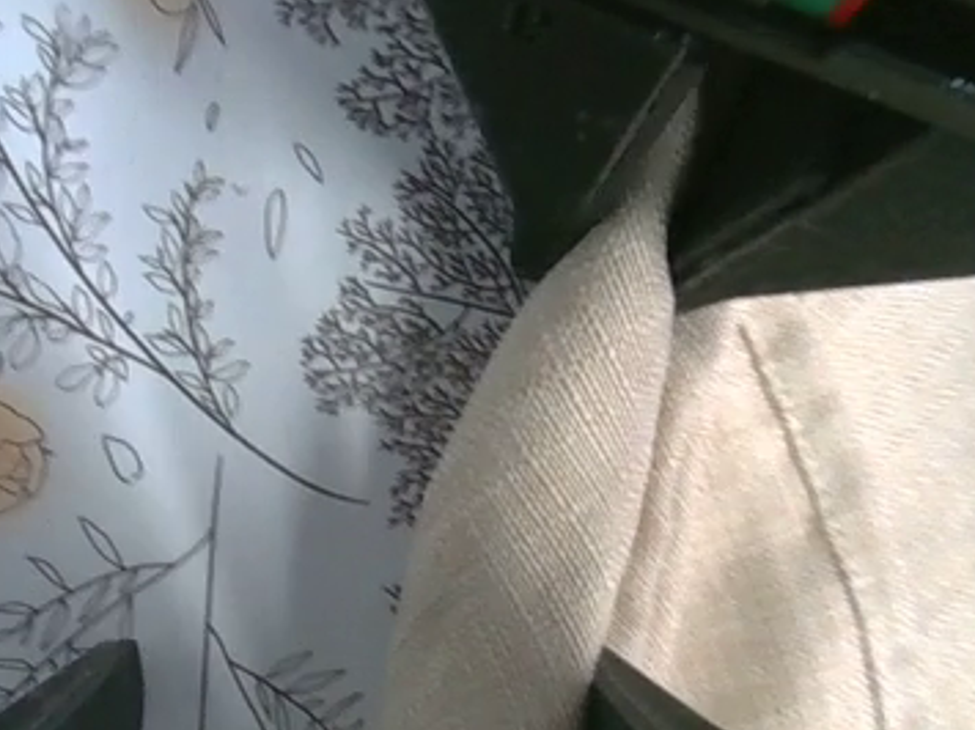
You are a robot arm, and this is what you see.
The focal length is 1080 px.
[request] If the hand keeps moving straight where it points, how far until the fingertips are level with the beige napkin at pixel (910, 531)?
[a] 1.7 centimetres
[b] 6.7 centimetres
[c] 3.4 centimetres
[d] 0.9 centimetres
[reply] [c] 3.4 centimetres
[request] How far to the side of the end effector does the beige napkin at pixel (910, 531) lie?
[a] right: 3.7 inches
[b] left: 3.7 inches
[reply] [a] right: 3.7 inches
